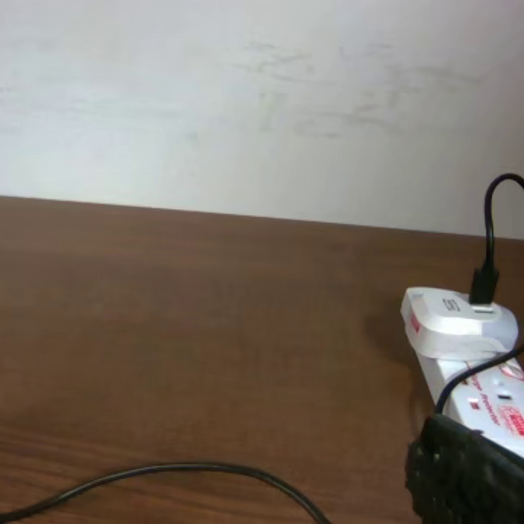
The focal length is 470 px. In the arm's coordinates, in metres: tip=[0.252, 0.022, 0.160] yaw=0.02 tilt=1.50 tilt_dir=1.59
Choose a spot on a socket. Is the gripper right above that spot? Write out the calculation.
Socket: at (497, 401)
Where the gripper would land: below the picture
Gap right in the picture ≈ 0.198 m
Gap up in the picture ≈ 0.160 m
Picture right, in the arm's axes = (cos(yaw), sin(yaw)) = (cos(0.02), sin(0.02)) = (1.000, 0.020)
Picture up, in the arm's axes = (-sin(yaw), cos(yaw)) = (-0.020, 1.000)
Move = gap right × picture right + gap up × picture up = 0.198 × (1.000, 0.020) + 0.160 × (-0.020, 1.000) = (0.195, 0.164) m
New position = tip + move = (0.252, 0.022) + (0.195, 0.164) = (0.447, 0.186) m
Length of the move = √(0.195² + 0.164²) = 0.255 m
Lined up (within 0.02 m)? 0.255 ≥ 0.02, so no
